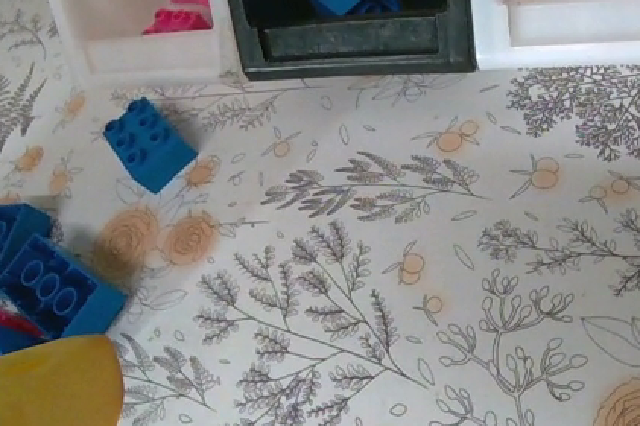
To approach the loose blue bricks near (152, 142), should a gripper at the image's centre head left or right in the picture? Left
Mirror this picture across its vertical midline: is the loose blue bricks near (152, 142) now right or left of centre? Right
